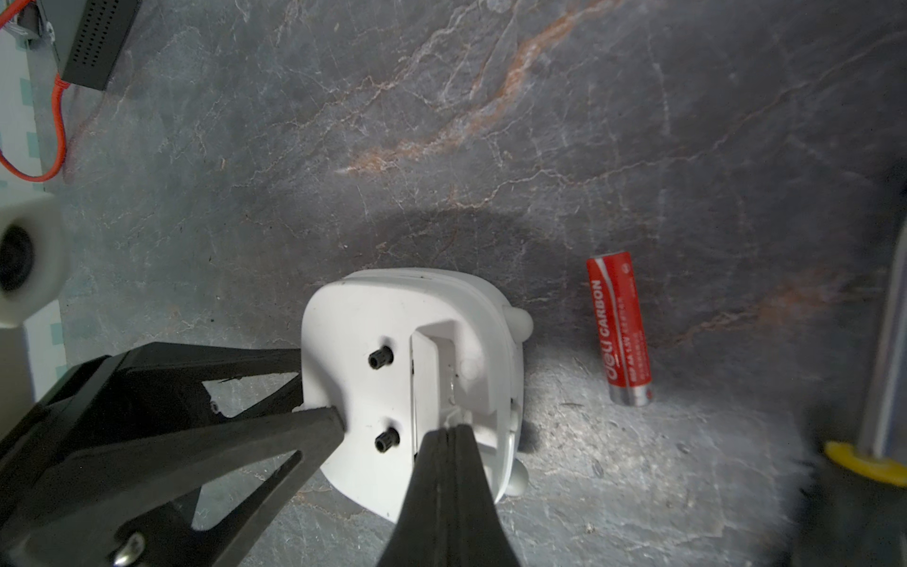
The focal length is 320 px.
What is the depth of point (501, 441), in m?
0.108
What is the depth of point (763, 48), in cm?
9.1
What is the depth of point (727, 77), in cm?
9.5
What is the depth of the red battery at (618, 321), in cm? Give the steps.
True size ≈ 4.7 cm
Edge pixels: (607, 255), (633, 405)
Size in pixels = √((633 - 607)² + (405 - 255)²) = 152 px
Distance from the camera = focal length · true size / size in pixels = 320 · 4.7 / 152 = 9.9 cm
